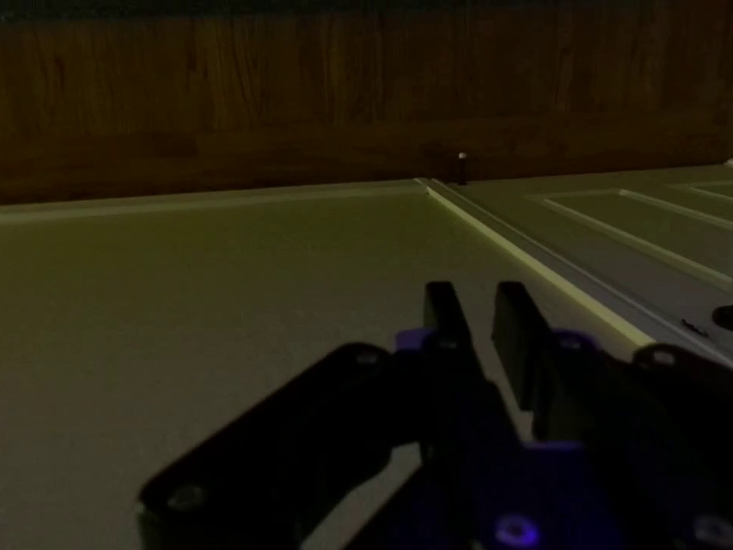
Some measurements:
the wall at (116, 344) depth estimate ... 23.6 inches
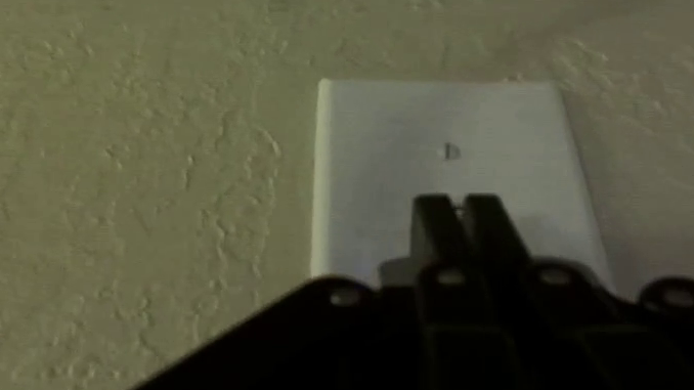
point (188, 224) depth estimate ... 8.6 inches
